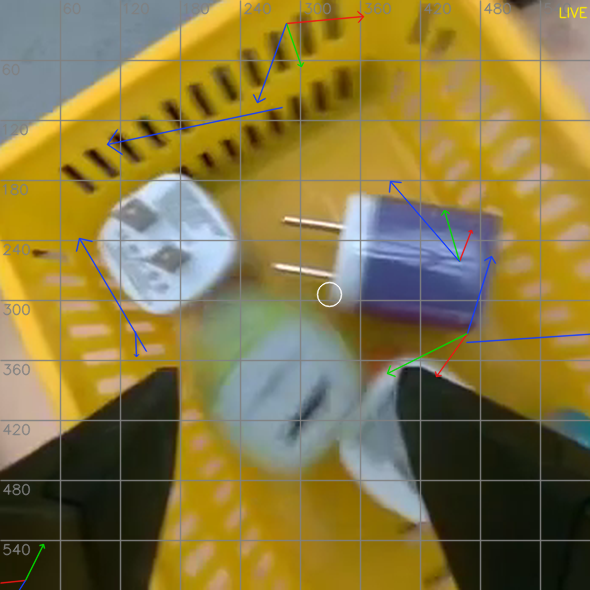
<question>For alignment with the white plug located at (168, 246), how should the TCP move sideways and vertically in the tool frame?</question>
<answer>Left by 2.5 cm; up by 2.3 cm.</answer>
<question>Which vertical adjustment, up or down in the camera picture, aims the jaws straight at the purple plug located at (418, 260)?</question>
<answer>Up.</answer>
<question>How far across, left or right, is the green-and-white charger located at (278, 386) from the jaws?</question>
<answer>Left by 0.1 cm.</answer>
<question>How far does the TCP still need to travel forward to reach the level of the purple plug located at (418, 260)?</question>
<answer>Approximately 1.6 cm.</answer>
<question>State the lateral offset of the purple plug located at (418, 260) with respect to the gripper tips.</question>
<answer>Right by 2.9 cm.</answer>
